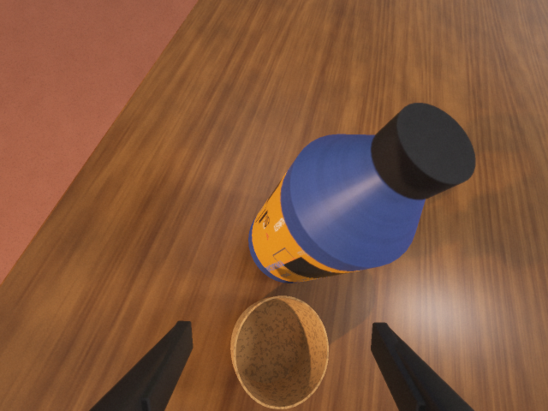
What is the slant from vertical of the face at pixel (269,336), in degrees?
90
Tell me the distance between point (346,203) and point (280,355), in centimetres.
13.0
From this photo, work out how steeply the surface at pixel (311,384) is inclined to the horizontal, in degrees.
89
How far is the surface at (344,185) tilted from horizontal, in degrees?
54
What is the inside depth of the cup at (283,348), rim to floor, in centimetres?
3.3
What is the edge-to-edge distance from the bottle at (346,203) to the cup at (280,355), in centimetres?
1.3
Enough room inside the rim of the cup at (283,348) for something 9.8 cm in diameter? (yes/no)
No
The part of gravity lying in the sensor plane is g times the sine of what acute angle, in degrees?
26
